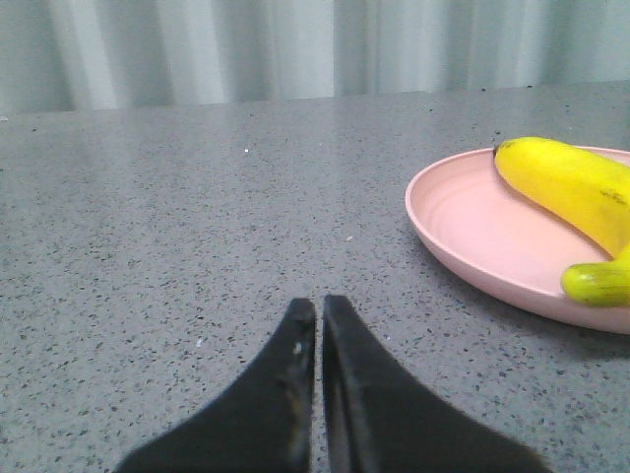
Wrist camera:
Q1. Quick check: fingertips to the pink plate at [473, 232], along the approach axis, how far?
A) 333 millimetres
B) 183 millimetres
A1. B)

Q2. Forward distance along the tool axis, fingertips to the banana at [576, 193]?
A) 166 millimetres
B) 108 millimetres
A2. A)

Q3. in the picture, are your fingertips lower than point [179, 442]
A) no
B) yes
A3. A)

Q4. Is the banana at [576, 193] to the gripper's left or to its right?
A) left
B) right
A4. B)

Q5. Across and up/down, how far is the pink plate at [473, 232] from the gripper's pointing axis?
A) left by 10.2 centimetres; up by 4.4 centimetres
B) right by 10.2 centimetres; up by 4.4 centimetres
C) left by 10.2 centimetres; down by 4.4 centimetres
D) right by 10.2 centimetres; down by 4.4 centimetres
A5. D)

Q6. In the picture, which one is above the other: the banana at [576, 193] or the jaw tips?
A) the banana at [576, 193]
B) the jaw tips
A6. A)

